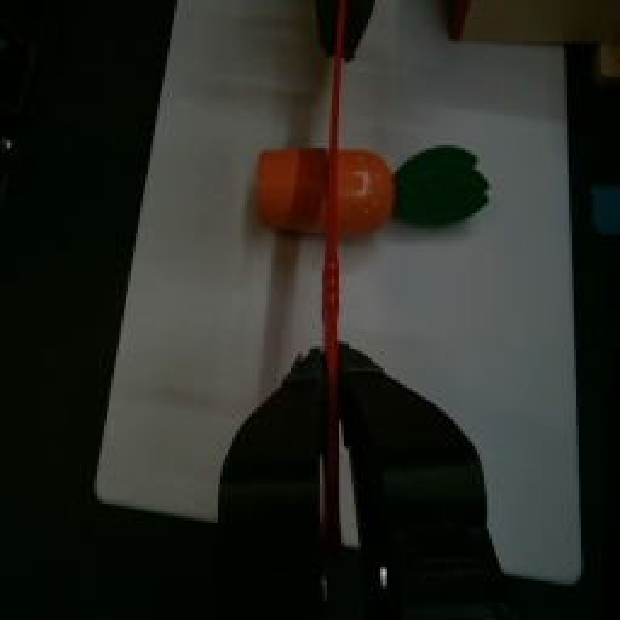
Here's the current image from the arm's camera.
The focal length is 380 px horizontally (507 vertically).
Which would the camera see as farther away: the point at (524, 454) or the point at (437, 127)? The point at (437, 127) is further.
Kindly provide the distance between the point at (524, 454) and the point at (548, 224). 10.5 cm
In this picture, how far from the camera is the point at (231, 245)? Estimated at 23.0 cm.
